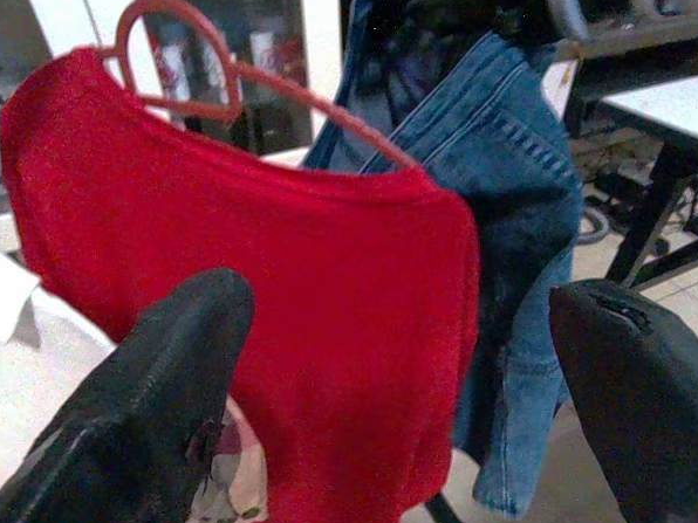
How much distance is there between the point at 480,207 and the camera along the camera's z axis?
29.3cm

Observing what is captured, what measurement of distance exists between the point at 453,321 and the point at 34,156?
1.011ft

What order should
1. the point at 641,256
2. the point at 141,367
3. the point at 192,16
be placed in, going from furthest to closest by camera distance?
1. the point at 641,256
2. the point at 192,16
3. the point at 141,367

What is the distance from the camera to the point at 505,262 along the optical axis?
307 millimetres

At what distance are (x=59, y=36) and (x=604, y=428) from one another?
2.542ft

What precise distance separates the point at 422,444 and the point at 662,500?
1.089ft

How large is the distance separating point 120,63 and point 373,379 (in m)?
0.260

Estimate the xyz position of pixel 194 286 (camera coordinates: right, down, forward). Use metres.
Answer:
(-0.027, 0.004, 0.086)

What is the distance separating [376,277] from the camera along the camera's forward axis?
296mm

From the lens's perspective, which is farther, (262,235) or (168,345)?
(262,235)

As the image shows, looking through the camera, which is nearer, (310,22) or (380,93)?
(380,93)

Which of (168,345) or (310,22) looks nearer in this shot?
(168,345)

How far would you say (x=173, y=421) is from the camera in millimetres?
68

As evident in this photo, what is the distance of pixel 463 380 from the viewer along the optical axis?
336 millimetres

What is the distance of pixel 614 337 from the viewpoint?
0.253ft

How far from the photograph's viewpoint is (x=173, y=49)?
78.9 cm

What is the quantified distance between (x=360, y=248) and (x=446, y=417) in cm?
15.8

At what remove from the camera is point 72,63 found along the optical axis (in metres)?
0.281

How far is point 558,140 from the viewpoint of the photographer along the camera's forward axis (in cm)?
26.2

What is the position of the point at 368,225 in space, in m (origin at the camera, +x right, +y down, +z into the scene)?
(0.011, -0.021, 0.278)

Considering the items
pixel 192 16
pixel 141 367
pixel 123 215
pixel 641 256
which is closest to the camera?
pixel 141 367

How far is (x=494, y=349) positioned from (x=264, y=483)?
17.8 centimetres

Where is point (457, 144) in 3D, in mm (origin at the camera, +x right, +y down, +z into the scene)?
(64, -69, 279)
